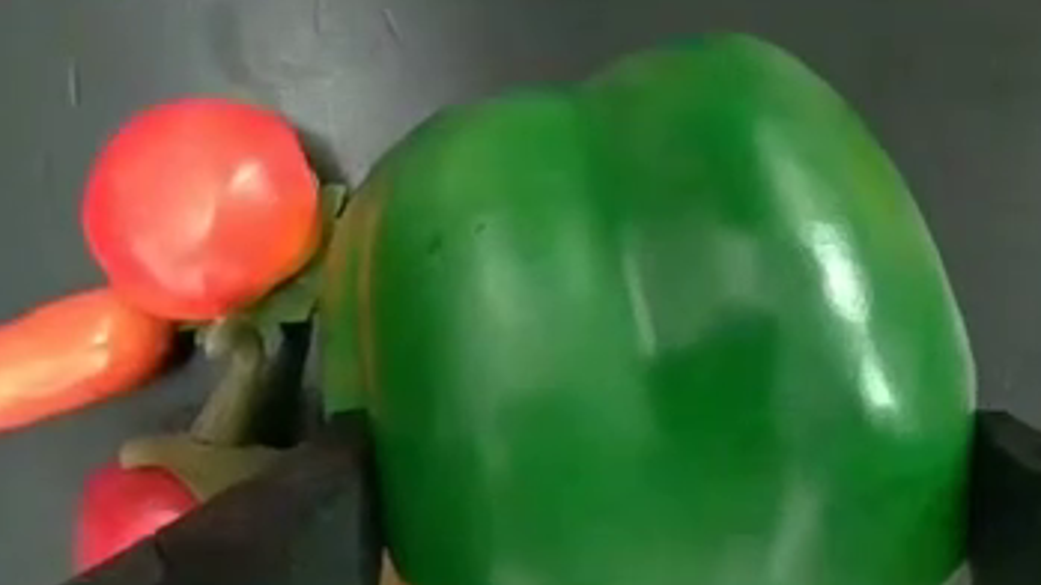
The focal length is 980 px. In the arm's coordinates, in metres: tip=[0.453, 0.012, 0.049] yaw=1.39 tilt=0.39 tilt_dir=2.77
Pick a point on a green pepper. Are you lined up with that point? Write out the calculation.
Green pepper: at (654, 395)
Spot straight below the gripper: (697, 466)
Gap right in the picture ≈ -0.007 m
Gap up in the picture ≈ 0.009 m
Picture right, in the arm's axes = (cos(yaw), sin(yaw)) = (cos(1.39), sin(1.39)) = (0.180, 0.984)
Picture up, in the arm's axes = (-sin(yaw), cos(yaw)) = (-0.984, 0.180)
Move = gap right × picture right + gap up × picture up = -0.007 × (0.180, 0.984) + 0.009 × (-0.984, 0.180) = (-0.010, -0.005) m
Target = tip + move = (0.453, 0.012) + (-0.010, -0.005) = (0.443, 0.007) m
Length of the move = √((-0.010)² + (-0.005)²) = 0.011 m
Lined up (within 0.02 m)? 0.011 < 0.02, so yes
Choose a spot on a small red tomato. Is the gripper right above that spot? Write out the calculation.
Small red tomato: at (201, 204)
Spot straight below the gripper: (697, 466)
Gap right in the picture ≈ -0.062 m
Gap up in the picture ≈ 0.031 m
Picture right, in the arm's axes = (cos(yaw), sin(yaw)) = (cos(1.39), sin(1.39)) = (0.180, 0.984)
Picture up, in the arm's axes = (-sin(yaw), cos(yaw)) = (-0.984, 0.180)
Move = gap right × picture right + gap up × picture up = -0.062 × (0.180, 0.984) + 0.031 × (-0.984, 0.180) = (-0.042, -0.055) m
Target = tip + move = (0.453, 0.012) + (-0.042, -0.055) = (0.411, -0.043) m
Length of the move = √((-0.042)² + (-0.055)²) = 0.069 m
Lined up (within 0.02 m)? 0.069 ≥ 0.02, so no
